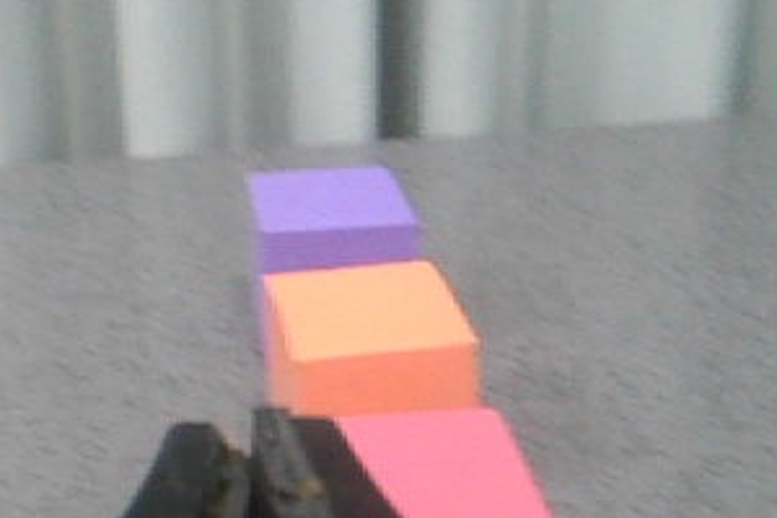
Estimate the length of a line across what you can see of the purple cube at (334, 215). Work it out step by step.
Physical span ≈ 6.0 cm
Edge pixels: (258, 223), (410, 209)
Span in pixels = √((410 − 258)² + (223 − 209)²) = 153 px
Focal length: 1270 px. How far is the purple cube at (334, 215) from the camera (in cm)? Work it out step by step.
Distance = focal length × physical span / span in pixels = 1270 × 6.0 / 153 = 49.8 cm
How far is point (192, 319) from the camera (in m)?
0.549
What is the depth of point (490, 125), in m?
0.759
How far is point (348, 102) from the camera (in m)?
0.735
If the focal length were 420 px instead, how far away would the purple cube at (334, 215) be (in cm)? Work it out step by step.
Distance = focal length × physical span / span in pixels = 420 × 6.0 / 153 = 16.5 cm
